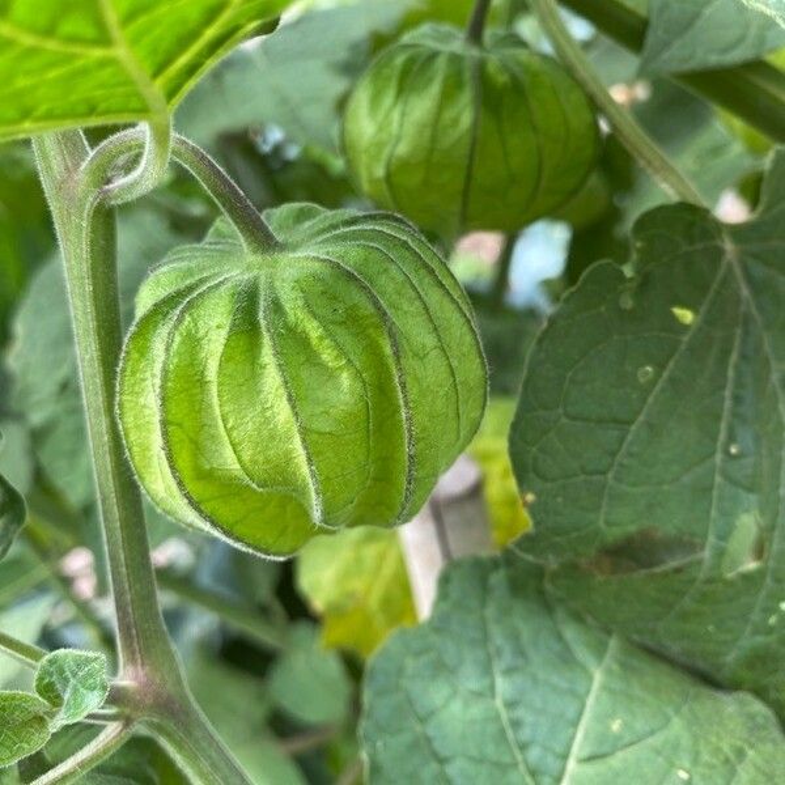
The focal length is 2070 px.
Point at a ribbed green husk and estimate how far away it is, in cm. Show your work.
Location: (301, 378)
Edges: (128, 452), (469, 310)
Size in pixels = √((469 − 128)² + (452 − 310)²) = 369 px
Real size ≈ 3.8 cm
Depth = focal length × real size ÷ size in pixels = 2070 × 3.8 ÷ 369 = 21.3 cm
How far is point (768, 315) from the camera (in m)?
0.25
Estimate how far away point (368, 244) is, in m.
0.21
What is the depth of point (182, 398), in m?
0.21
